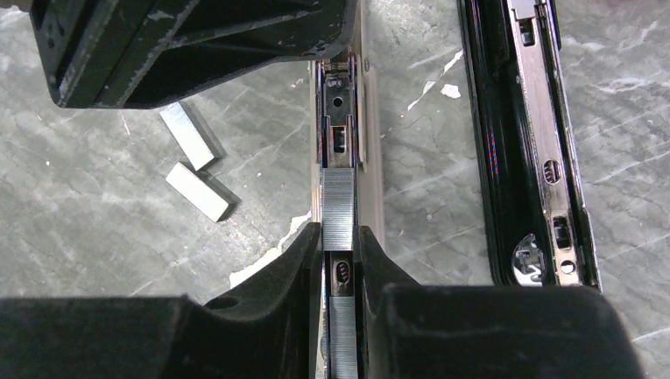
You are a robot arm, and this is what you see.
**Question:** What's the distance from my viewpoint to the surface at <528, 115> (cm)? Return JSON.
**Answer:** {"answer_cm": 14.3}

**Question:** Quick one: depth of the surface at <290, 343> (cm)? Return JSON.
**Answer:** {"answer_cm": 7.0}

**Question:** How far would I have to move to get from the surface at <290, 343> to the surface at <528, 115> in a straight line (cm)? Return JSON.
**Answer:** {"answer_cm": 12.5}

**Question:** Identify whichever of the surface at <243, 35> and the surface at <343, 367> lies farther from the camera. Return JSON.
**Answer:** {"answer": "surface at <343, 367>"}

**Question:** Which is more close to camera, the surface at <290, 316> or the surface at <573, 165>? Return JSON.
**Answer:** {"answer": "surface at <290, 316>"}

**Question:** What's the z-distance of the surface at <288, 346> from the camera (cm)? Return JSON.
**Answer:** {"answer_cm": 6.7}

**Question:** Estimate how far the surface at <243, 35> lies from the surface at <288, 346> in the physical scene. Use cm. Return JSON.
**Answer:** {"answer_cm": 7.5}

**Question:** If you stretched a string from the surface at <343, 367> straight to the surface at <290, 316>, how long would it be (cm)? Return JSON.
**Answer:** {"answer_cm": 10.1}

